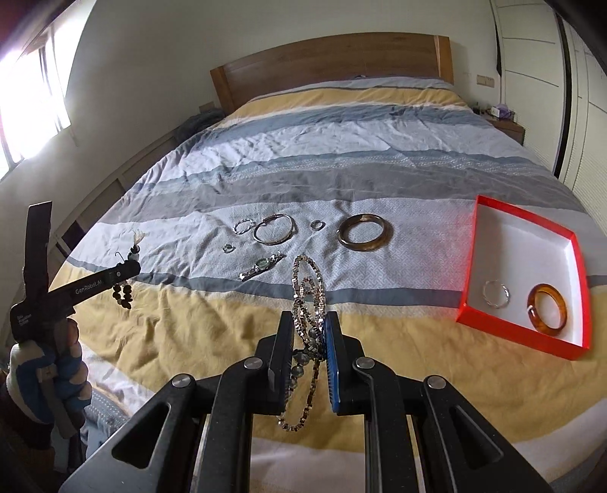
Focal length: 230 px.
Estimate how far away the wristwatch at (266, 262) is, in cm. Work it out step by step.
Physical size ≈ 7.4 cm
Opposite edges: (238, 277), (284, 254)
Apparent size = √((284 - 238)² + (277 - 254)²) = 51 px
Depth = focal length · physical size / apparent size = 230 · 7.4 / 51 = 33.4 cm
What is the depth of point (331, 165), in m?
0.523
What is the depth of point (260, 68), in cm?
132.7
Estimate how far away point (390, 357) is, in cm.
20.9
